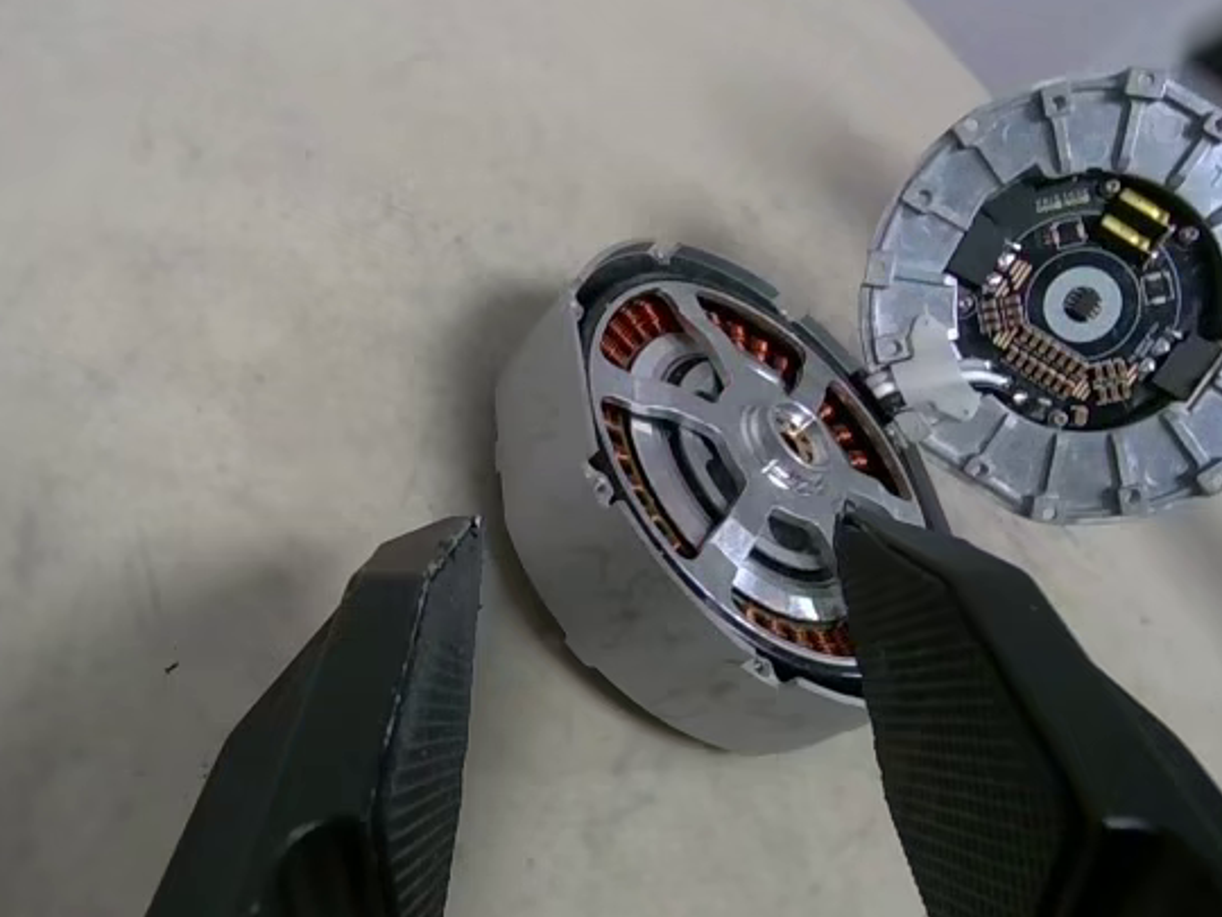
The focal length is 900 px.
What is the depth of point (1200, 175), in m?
0.167
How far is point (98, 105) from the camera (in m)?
0.155
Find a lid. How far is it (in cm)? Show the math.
Location: (1073, 290)
Edges: (1071, 80), (1071, 521)
Size in pixels = 521 − 80 = 441 px
True size ≈ 8.8 cm
Depth = focal length × true size ÷ size in pixels = 900 × 8.8 ÷ 441 = 18.0 cm
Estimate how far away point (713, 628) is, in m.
0.133
